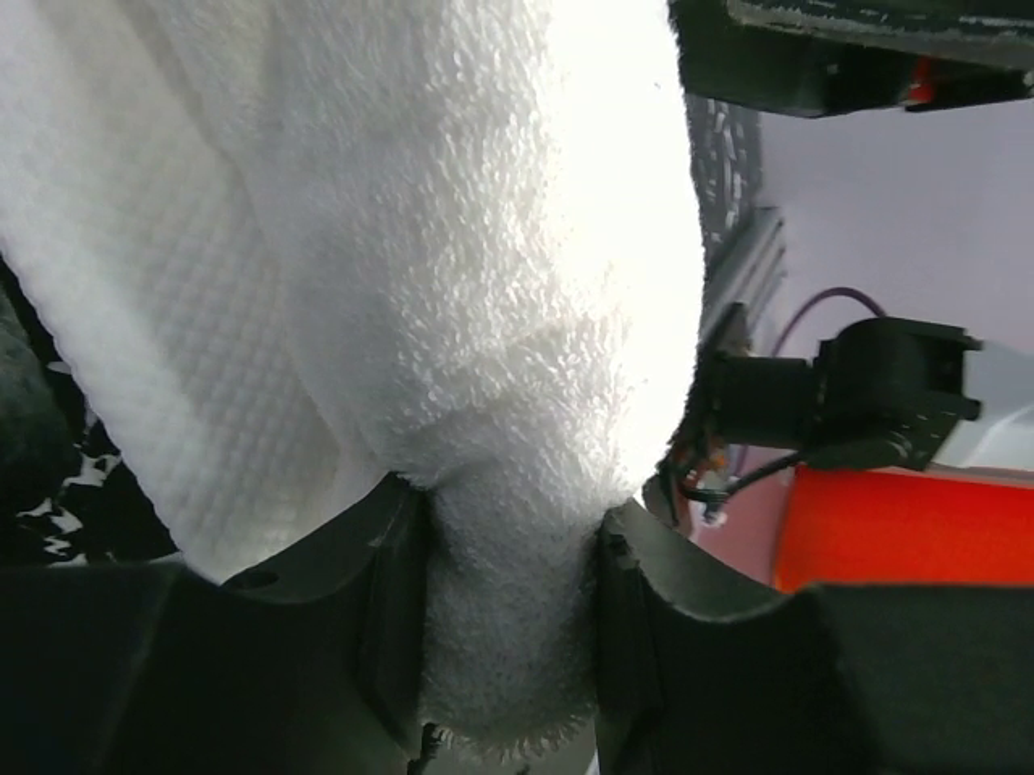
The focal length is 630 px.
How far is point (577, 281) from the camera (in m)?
0.106
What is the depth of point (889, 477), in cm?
69.4
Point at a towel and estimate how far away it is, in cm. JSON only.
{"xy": [328, 246], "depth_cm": 10.4}
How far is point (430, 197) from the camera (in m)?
0.098
